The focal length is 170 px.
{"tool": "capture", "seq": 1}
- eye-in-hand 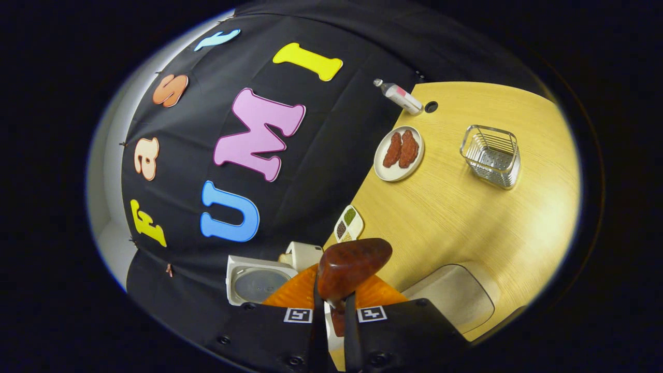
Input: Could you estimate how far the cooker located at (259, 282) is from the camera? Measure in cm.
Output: 39.2 centimetres
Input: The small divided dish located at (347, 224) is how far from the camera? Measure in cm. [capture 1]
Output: 62.7 centimetres
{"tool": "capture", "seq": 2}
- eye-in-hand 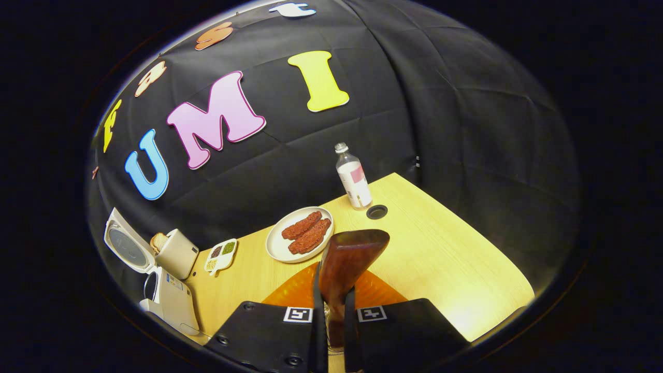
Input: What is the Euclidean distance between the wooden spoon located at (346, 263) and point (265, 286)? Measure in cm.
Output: 35.6 centimetres
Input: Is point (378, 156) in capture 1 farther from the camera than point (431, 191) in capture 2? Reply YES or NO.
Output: NO
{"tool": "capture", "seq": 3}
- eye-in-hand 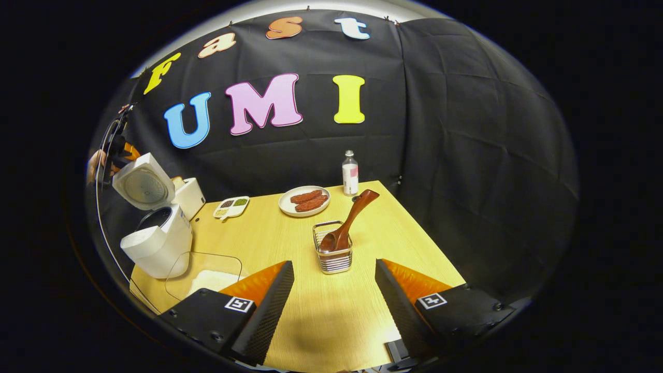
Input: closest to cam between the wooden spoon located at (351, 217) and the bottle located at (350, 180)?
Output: The wooden spoon
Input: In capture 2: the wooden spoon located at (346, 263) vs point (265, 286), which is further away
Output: Point (265, 286)
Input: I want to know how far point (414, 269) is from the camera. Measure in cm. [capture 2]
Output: 23.0 centimetres
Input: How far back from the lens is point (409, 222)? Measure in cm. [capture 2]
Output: 32.9 centimetres
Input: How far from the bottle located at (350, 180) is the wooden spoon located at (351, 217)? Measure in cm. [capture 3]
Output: 33.9 centimetres
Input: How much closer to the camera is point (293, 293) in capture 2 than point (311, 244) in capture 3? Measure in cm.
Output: 35.0 centimetres
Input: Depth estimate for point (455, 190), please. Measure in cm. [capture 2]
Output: 61.9 centimetres
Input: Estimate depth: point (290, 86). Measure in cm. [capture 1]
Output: 52.6 centimetres
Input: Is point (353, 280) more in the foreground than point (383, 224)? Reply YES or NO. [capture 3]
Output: YES
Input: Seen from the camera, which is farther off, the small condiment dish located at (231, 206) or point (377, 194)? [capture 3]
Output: The small condiment dish located at (231, 206)
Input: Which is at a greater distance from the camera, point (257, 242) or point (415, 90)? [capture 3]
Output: Point (415, 90)
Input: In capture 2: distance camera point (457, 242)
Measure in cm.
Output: 23.0 centimetres
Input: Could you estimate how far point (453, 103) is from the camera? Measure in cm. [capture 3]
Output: 53.2 centimetres
